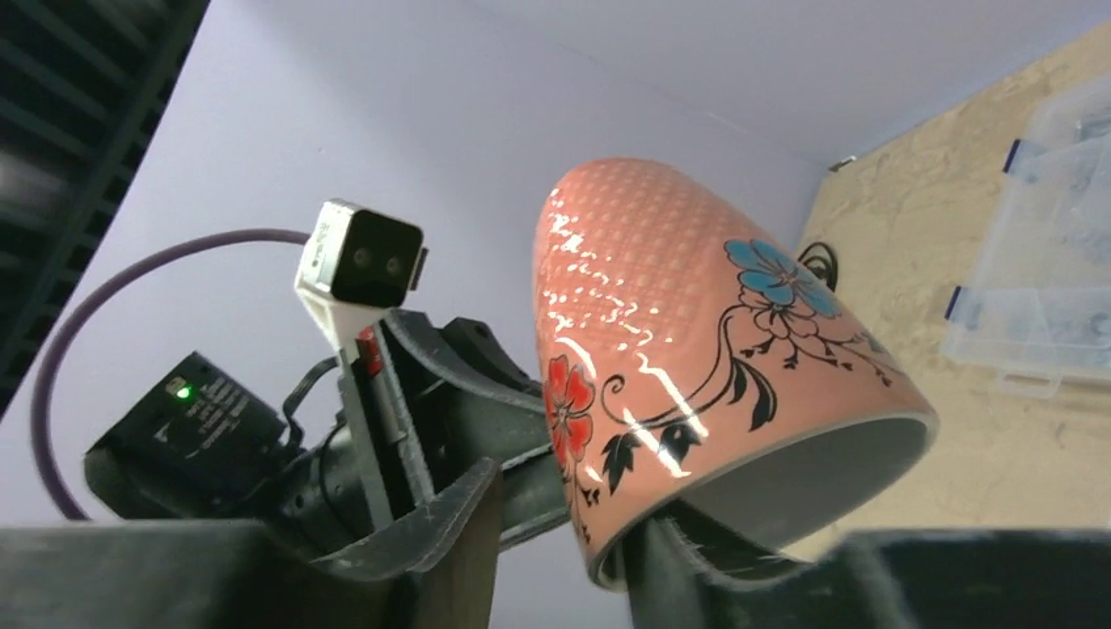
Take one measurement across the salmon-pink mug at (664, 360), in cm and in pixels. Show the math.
Real span ≈ 6.7 cm
Opposite edges: (546, 392), (847, 311)
Apparent span = √((847 - 546)² + (392 - 311)²) = 312 px
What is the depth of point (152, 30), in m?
2.196
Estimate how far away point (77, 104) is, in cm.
206.0
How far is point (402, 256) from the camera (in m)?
0.270
